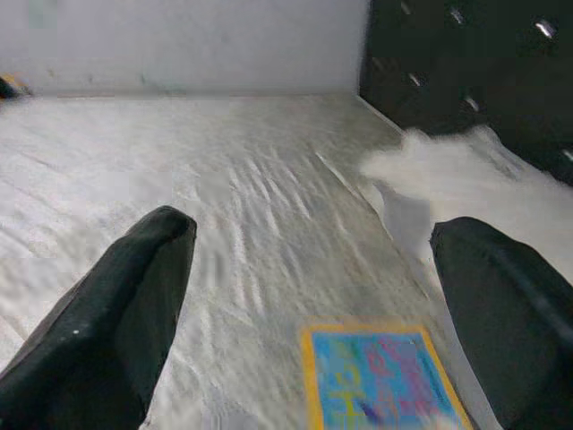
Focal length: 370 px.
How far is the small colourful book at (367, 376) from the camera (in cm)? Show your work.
Actual size ≈ 18.5 cm
Edge pixels: (304, 376), (448, 376)
Size in the image = 448 − 304 = 144 px
Depth = focal length × actual size / size in the image = 370 × 18.5 / 144 = 47.5 cm
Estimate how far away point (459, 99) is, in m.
0.92
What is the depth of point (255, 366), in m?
0.47
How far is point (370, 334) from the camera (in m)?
0.52
